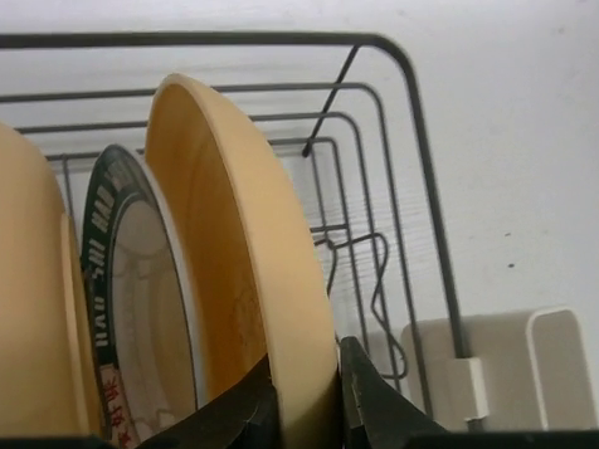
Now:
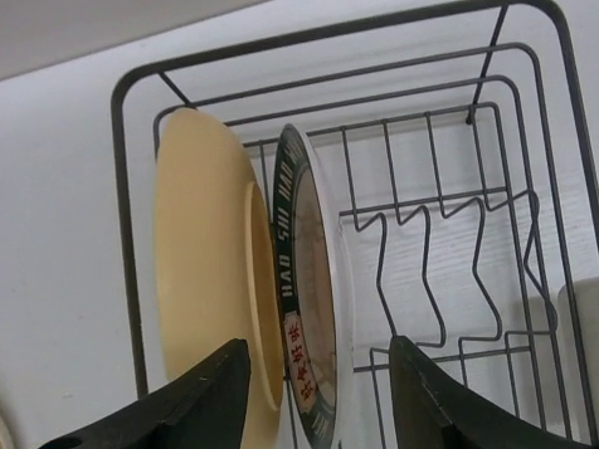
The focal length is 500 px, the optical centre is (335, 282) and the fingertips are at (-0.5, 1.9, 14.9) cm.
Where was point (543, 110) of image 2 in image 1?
[386, 151]
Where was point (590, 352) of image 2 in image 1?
[436, 395]
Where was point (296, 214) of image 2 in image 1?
[117, 248]
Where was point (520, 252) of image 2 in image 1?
[360, 289]
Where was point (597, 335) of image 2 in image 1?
[443, 379]
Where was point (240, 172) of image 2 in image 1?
[48, 194]
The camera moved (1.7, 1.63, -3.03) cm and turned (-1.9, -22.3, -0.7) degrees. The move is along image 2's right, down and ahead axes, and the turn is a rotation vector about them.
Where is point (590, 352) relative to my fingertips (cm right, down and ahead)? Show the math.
Same point in image 1: (436, 395)
Lens distortion: small
With the camera's turn undone = (436, 395) rotated by (1.9, 22.3, 0.7) degrees = (665, 399)
Parallax in x = 665 − 590 = 75 px
Pixels from centre = 665 − 335 = 330 px
Depth = (focal length × move right − pixels from centre × move ahead) / parallax = (500 × 1.7 − 330 × (-3.03)) / 75 = (850 − (-999.9)) / 75 = 1849.9 / 75 = 24.7 cm
Right of the camera = (x − centre x) × depth / focal length = (590 − 335) × 24.7 / 500 = 12.6 cm
Down from the camera = (y − centre y) × depth / focal length = (352 − 282) × 24.7 / 500 = 3.5 cm
Offset = (right, down, depth) − fingertips = (12.6, 3.5, 24.7) − (-0.5, 1.9, 14.9) = (13.1, 1.6, 9.8) cm
If I closed now, would that point be between the fingertips? no
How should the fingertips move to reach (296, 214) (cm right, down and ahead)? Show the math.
Same point in image 1: (117, 248)
Lens distortion: small
With the camera's turn undone = (117, 248) rotated by (1.9, 22.3, 0.7) degrees = (324, 233)
Parallax in x = 324 − 296 = 28 px
Pixels from centre = 324 − 335 = -11 px
Depth = (focal length × move right − pixels from centre × move ahead) / parallax = (500 × 1.7 − (-11) × (-3.03)) / 28 = (850 − 33.33) / 28 = 816.67 / 28 = 29.2 cm
Right of the camera = (x − centre x) × depth / focal length = (296 − 335) × 29.2 / 500 = -2.3 cm
Down from the camera = (y − centre y) × depth / focal length = (214 − 282) × 29.2 / 500 = -4.0 cm
Offset = (right, down, depth) − fingertips = (-2.3, -4.0, 29.2) − (-0.5, 1.9, 14.9) = (-1.8, -5.9, 14.3) cm
If I closed now, would that point be between the fingertips? no
